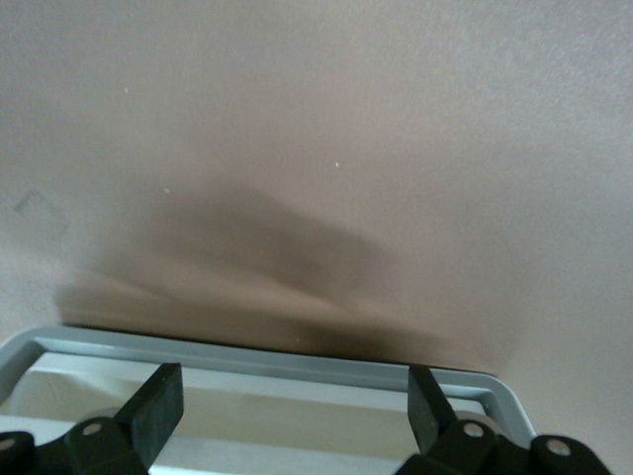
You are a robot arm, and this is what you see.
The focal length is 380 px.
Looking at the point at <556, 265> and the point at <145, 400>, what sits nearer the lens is the point at <145, 400>.
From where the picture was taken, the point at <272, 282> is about 0.20 meters away.
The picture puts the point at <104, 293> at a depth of 0.22 meters.
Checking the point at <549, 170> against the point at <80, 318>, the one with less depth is the point at <549, 170>.
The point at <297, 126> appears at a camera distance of 0.16 meters.
